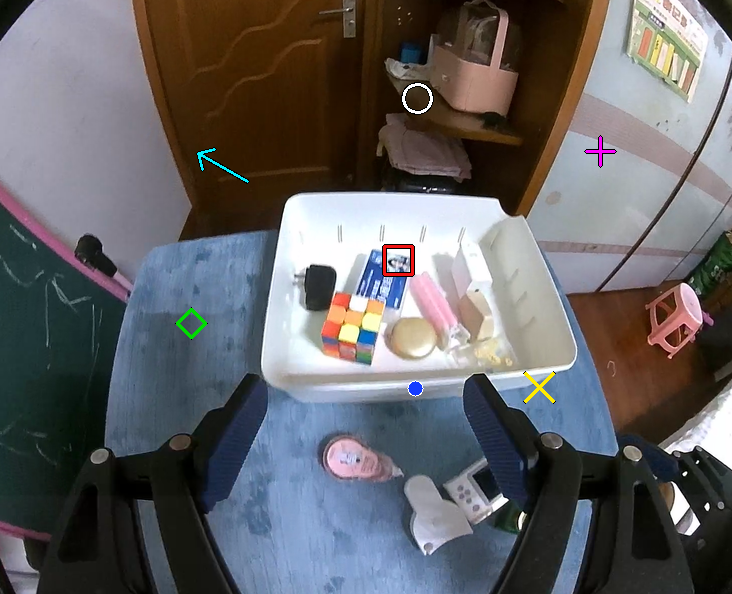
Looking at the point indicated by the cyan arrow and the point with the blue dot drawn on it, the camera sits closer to the point with the blue dot drawn on it.
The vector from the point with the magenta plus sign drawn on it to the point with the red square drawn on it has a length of 27.4 inches.
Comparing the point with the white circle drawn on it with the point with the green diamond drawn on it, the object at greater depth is the point with the white circle drawn on it.
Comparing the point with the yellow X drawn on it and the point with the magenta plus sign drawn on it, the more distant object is the point with the magenta plus sign drawn on it.
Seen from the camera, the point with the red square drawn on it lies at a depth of 14.6 inches.
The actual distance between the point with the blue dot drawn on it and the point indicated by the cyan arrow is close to 52.4 inches.
